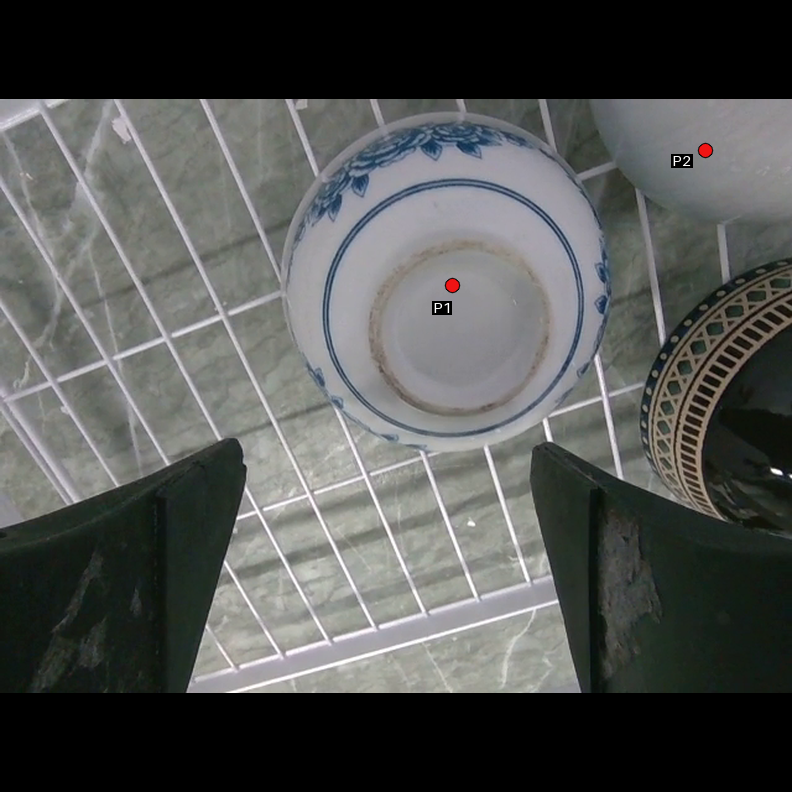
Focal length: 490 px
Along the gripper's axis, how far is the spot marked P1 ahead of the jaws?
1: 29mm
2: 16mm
1
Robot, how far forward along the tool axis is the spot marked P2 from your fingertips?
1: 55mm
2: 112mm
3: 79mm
1
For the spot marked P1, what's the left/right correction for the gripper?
Right by 16mm
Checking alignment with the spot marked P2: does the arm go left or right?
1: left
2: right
2
